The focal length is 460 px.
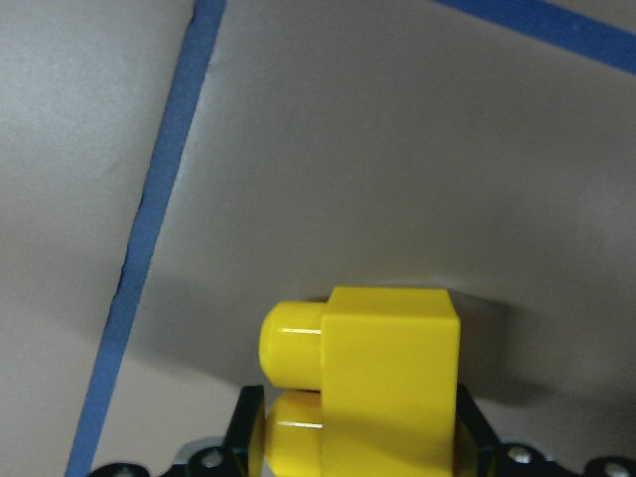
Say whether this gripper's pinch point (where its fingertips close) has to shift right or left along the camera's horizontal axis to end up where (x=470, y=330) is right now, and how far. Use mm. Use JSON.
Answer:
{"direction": "right", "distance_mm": 39}

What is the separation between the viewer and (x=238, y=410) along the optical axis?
136 millimetres

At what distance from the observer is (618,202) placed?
142 millimetres

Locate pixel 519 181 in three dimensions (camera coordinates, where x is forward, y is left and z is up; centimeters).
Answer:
(14.5, -6.2, 1.8)

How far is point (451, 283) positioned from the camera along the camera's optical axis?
0.506 ft

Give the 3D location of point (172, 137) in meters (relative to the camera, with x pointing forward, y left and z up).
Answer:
(0.159, 0.052, 0.035)

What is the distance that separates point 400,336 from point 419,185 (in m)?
0.050

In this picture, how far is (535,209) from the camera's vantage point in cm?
14.6

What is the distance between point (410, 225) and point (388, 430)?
64 mm

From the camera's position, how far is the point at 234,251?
16.2 centimetres

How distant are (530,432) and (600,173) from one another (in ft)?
0.299

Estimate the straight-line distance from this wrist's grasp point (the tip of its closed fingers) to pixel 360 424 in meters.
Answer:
0.025

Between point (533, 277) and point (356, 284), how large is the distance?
5.8cm

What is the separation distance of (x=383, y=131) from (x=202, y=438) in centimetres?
13.4

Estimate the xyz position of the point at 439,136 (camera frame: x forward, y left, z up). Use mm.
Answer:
(146, -37, 32)

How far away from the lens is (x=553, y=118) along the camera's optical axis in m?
0.140

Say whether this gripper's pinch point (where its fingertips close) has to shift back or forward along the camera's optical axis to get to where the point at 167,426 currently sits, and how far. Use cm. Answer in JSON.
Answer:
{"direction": "forward", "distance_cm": 1.9}

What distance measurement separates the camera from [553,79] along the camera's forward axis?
138mm

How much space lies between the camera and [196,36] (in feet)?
0.497

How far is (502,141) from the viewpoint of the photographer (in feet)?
0.470

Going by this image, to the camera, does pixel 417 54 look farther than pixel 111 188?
No

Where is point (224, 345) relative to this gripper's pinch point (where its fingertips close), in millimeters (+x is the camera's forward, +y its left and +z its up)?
(9, 48, 19)

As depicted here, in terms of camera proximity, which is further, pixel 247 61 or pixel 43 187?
pixel 43 187

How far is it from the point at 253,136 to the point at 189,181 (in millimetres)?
28
